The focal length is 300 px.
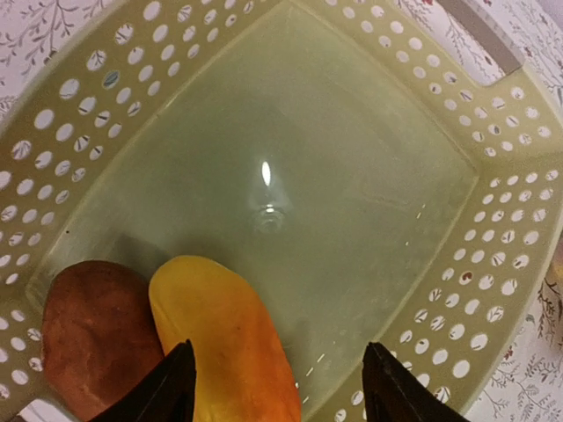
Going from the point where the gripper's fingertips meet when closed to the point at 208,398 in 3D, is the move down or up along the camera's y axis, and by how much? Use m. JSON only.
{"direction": "down", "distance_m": 0.023}

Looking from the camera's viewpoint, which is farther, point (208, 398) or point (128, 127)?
point (128, 127)

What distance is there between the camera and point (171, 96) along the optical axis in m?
0.157

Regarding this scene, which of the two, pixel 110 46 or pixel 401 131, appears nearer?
pixel 110 46

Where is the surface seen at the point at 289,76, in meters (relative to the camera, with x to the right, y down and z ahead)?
(0.007, -0.079, 0.171)

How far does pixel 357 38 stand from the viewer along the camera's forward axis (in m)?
0.175

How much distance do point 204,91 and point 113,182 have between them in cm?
7.3

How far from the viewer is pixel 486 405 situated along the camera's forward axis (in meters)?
0.182

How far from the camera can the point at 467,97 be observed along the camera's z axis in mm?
149

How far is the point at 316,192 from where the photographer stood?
0.552ft

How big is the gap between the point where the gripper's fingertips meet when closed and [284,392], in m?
0.037

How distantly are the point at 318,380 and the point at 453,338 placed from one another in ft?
0.275

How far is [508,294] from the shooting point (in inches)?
4.32

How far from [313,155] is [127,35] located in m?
0.115

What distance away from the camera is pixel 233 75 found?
0.166 meters

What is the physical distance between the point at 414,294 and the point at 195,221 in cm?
13.9

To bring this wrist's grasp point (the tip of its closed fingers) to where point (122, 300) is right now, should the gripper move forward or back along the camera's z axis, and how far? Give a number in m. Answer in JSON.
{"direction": "forward", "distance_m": 0.018}

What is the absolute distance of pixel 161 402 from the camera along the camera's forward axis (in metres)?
0.063

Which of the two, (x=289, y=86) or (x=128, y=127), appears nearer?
(x=128, y=127)

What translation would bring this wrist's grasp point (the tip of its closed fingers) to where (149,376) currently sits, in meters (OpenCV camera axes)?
(-0.036, -0.005, -0.025)

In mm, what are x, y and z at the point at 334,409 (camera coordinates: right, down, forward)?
(33, 120, 148)

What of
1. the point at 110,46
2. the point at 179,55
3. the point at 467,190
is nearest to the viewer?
the point at 110,46

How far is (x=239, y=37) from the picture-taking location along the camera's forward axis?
16.7 centimetres

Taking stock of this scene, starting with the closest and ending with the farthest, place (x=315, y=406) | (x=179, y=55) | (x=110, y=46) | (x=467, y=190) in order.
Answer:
1. (x=110, y=46)
2. (x=179, y=55)
3. (x=315, y=406)
4. (x=467, y=190)

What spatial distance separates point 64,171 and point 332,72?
0.533 ft

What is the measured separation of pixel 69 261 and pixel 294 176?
14.1 cm

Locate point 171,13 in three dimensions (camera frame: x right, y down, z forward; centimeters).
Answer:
(-4.5, -8.1, 10.3)
